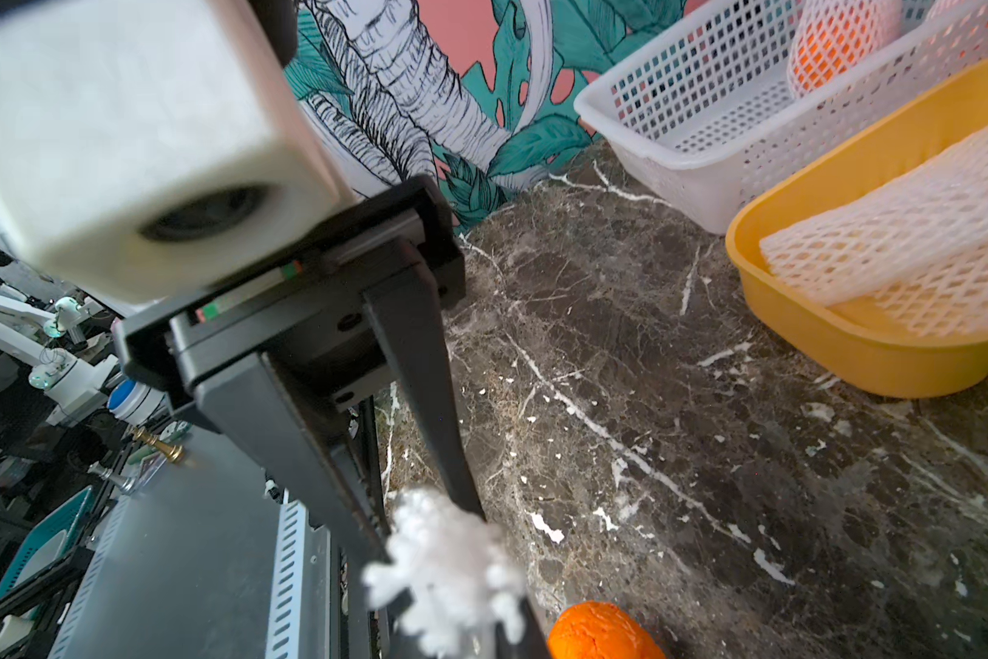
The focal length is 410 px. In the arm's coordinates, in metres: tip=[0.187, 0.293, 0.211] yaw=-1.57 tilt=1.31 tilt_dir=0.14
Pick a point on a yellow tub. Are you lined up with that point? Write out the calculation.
Yellow tub: pixel (890, 362)
Spot straight below the gripper: (464, 592)
Error right in the picture ≈ 0.183 m
Error up in the picture ≈ 0.128 m
Picture right, in the arm's axes = (cos(yaw), sin(yaw)) = (cos(-1.57), sin(-1.57)) = (0.001, -1.000)
Picture up, in the arm's axes = (-sin(yaw), cos(yaw)) = (1.000, 0.001)
Move = error right · picture right + error up · picture up = 0.183 · (0.001, -1.000) + 0.128 · (1.000, 0.001) = (0.128, -0.183) m
New position = tip + move = (0.187, 0.293) + (0.128, -0.183) = (0.315, 0.110) m
Distance to move = √(0.128² + (-0.183)²) = 0.223 m
Lined up (within 0.02 m)? 0.223 ≥ 0.02, so no
